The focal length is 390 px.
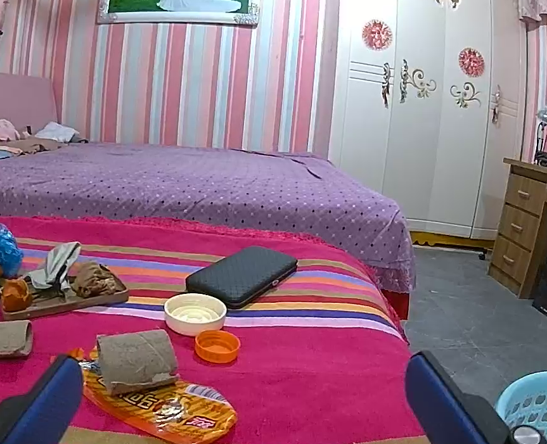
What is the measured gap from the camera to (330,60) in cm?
262.1

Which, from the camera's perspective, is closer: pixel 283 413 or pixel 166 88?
pixel 283 413

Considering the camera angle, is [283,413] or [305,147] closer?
[283,413]

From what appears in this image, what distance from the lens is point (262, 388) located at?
28.7 centimetres

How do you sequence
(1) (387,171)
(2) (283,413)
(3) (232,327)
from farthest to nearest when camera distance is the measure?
(1) (387,171) > (3) (232,327) > (2) (283,413)

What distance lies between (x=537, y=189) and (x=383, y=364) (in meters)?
2.022

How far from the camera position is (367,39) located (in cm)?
235.1

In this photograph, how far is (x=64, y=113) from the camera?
2.885m

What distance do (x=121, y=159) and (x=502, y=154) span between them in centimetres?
260.6

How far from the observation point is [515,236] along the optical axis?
1977 mm

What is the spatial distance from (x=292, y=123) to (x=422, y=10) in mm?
1366

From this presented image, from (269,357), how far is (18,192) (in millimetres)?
1156

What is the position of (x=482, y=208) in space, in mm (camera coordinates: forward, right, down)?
(2649, 1574, -114)

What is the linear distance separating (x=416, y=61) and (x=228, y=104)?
4.825ft

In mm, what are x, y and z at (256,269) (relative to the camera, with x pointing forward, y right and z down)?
(486, -21, 59)

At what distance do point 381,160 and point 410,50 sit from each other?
80.3cm

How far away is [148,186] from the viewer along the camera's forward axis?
47.44 inches

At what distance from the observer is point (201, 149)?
261.5cm

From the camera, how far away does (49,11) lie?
2.597 m

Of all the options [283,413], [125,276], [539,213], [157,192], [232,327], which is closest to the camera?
[283,413]

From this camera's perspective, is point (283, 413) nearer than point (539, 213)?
Yes

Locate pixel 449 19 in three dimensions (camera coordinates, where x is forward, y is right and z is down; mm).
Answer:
(2338, 1289, -1455)

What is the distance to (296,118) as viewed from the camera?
304.5 centimetres
